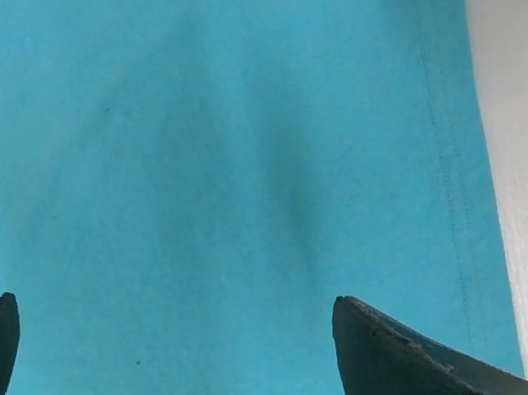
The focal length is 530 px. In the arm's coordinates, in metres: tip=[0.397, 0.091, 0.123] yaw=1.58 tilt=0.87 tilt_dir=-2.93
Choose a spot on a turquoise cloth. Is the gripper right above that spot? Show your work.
Turquoise cloth: pixel (143, 131)
Spot straight below the gripper: (229, 272)
Offset right in the picture ~ -0.041 m
Offset up in the picture ~ 0.067 m
Picture right, in the arm's axes = (cos(yaw), sin(yaw)) = (cos(1.58), sin(1.58)) = (-0.009, 1.000)
Picture up, in the arm's axes = (-sin(yaw), cos(yaw)) = (-1.000, -0.009)
Move = offset right * picture right + offset up * picture up = -0.041 * (-0.009, 1.000) + 0.067 * (-1.000, -0.009) = (-0.067, -0.042) m
Goal = tip + move = (0.397, 0.091) + (-0.067, -0.042) = (0.330, 0.049) m
Length of the move = sqrt((-0.067)**2 + (-0.042)**2) = 0.079 m
Lined up (within 0.02 m)? 0.079 >= 0.02, so no
